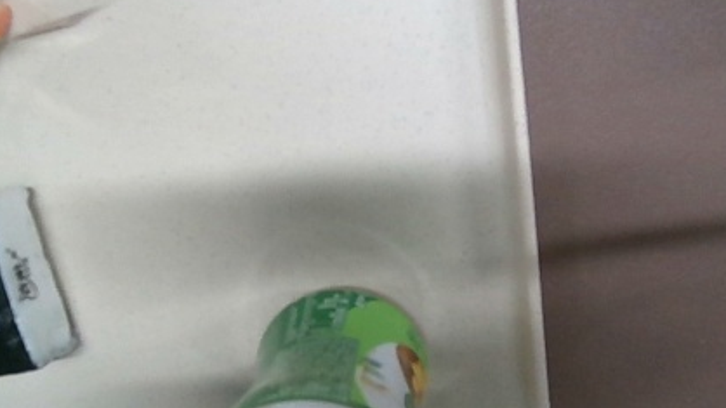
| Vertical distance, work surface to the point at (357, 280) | 0.00 m |
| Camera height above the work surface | 0.20 m |
